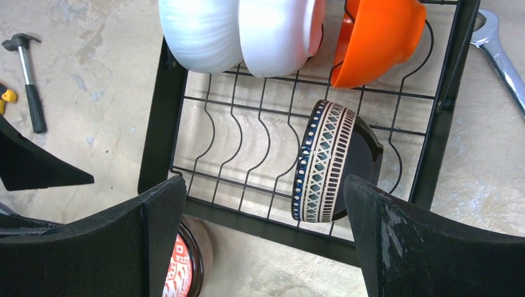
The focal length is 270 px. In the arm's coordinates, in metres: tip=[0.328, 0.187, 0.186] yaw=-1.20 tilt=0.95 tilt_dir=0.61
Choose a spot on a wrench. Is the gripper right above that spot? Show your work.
Wrench: at (501, 55)
Spot straight below the gripper: (313, 167)
Offset right in the image ≈ 0.180 m
Offset up in the image ≈ 0.109 m
Image right, in the arm's axes = (cos(yaw), sin(yaw)) = (cos(-1.20), sin(-1.20)) = (0.362, -0.932)
Image up, in the arm's axes = (-sin(yaw), cos(yaw)) = (0.932, 0.362)
Move = offset right * image right + offset up * image up = 0.180 * (0.362, -0.932) + 0.109 * (0.932, 0.362) = (0.167, -0.128) m
New position = tip + move = (0.328, 0.187) + (0.167, -0.128) = (0.495, 0.059) m
Length of the move = sqrt(0.167^2 + (-0.128)^2) = 0.210 m
Lined up (within 0.02 m)? 0.210 >= 0.02, so no
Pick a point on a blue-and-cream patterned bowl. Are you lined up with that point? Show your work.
Blue-and-cream patterned bowl: at (328, 164)
Spot straight below the gripper: (313, 167)
Offset right in the image ≈ 0.029 m
Offset up in the image ≈ 0.007 m
Image right, in the arm's axes = (cos(yaw), sin(yaw)) = (cos(-1.20), sin(-1.20)) = (0.362, -0.932)
Image up, in the arm's axes = (-sin(yaw), cos(yaw)) = (0.932, 0.362)
Move = offset right * image right + offset up * image up = 0.029 * (0.362, -0.932) + 0.007 * (0.932, 0.362) = (0.017, -0.024) m
New position = tip + move = (0.328, 0.187) + (0.017, -0.024) = (0.345, 0.163) m
Length of the move = sqrt(0.017^2 + (-0.024)^2) = 0.029 m
Lined up (within 0.02 m)? 0.029 >= 0.02, so no
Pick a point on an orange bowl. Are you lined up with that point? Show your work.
Orange bowl: at (377, 36)
Spot straight below the gripper: (313, 167)
Offset right in the image ≈ 0.064 m
Offset up in the image ≈ 0.098 m
Image right, in the arm's axes = (cos(yaw), sin(yaw)) = (cos(-1.20), sin(-1.20)) = (0.362, -0.932)
Image up, in the arm's axes = (-sin(yaw), cos(yaw)) = (0.932, 0.362)
Move = offset right * image right + offset up * image up = 0.064 * (0.362, -0.932) + 0.098 * (0.932, 0.362) = (0.115, -0.024) m
New position = tip + move = (0.328, 0.187) + (0.115, -0.024) = (0.443, 0.163) m
Length of the move = sqrt(0.115^2 + (-0.024)^2) = 0.117 m
Lined up (within 0.02 m)? 0.117 >= 0.02, so no
